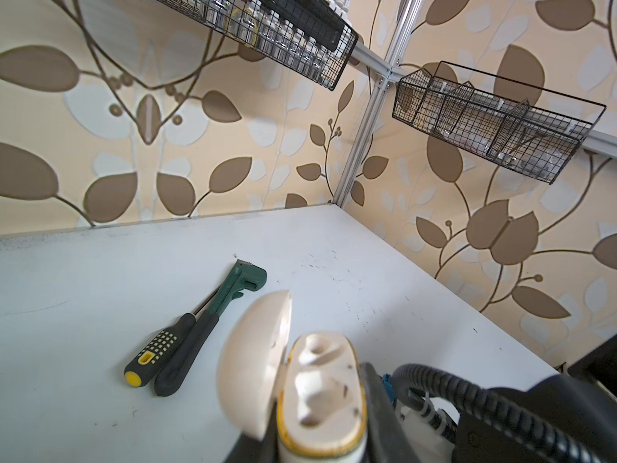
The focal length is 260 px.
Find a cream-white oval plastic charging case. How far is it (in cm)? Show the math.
Pixel: (314, 386)
Endpoints: (231, 333), (365, 443)
Apparent span = sqrt((365 - 231)**2 + (443 - 333)**2) = 173 px
True span ~ 4.5 cm
Depth = focal length * true span / apparent span = 260 * 4.5 / 173 = 6.8 cm
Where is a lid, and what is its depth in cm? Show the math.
Pixel: (250, 359)
Endpoints: (221, 352), (280, 367)
Apparent span = sqrt((280 - 221)**2 + (367 - 352)**2) = 61 px
True span ~ 1.8 cm
Depth = focal length * true span / apparent span = 260 * 1.8 / 61 = 7.7 cm
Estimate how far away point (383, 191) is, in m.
0.853
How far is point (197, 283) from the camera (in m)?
0.412
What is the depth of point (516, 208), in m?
0.626
